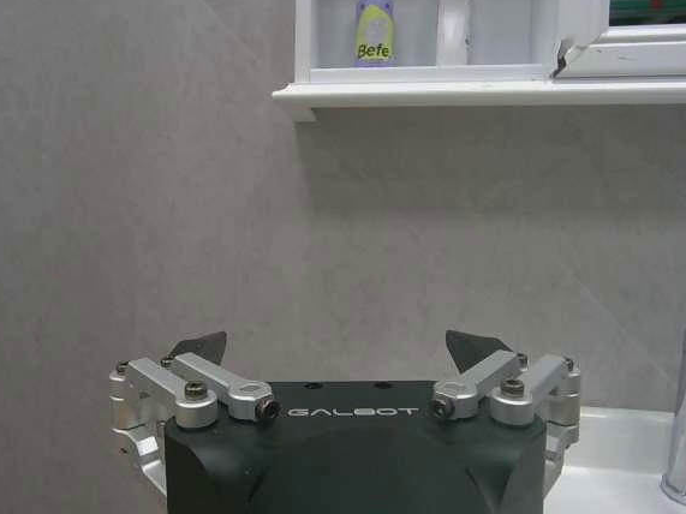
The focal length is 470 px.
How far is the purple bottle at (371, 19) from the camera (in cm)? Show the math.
Physical span ≈ 4.2 cm
Endpoints: (357, 19), (393, 19)
Apparent span = 393 - 357 = 36 px
Depth = focal length · physical span / apparent span = 470 · 4.2 / 36 = 54.8 cm
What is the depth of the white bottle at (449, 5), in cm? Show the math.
Physical span ≈ 3.5 cm
Endpoints: (438, 5), (469, 6)
Apparent span = √((469 - 438)² + (6 - 5)²) = 31 px
Depth = focal length · physical span / apparent span = 470 · 3.5 / 31 = 53.1 cm
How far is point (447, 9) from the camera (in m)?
0.54
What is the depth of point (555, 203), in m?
0.59
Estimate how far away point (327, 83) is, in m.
0.53
